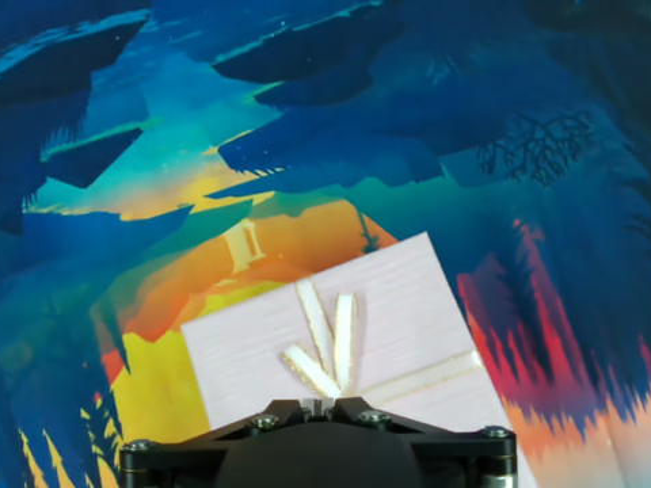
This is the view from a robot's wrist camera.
The estimated distance from the surface at (174, 134) to the surface at (594, 122) is 10.9 in.
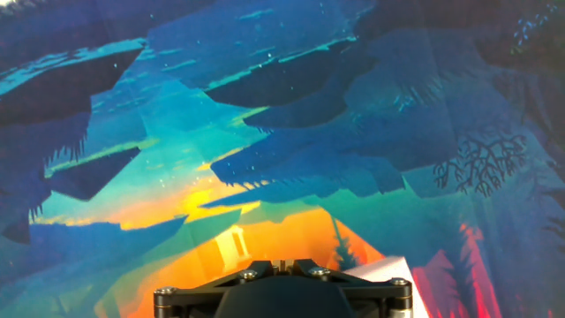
The estimated distance from the surface at (275, 252) to the surface at (206, 135) is 4.1 in.
